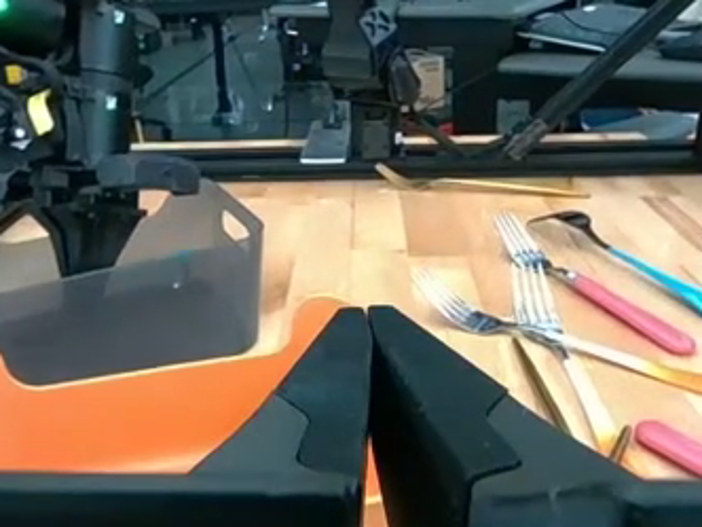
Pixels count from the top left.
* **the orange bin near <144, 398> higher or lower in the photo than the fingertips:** lower
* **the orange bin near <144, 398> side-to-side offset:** left by 9 cm
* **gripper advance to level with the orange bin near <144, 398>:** 18 cm
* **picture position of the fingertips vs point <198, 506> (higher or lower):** higher
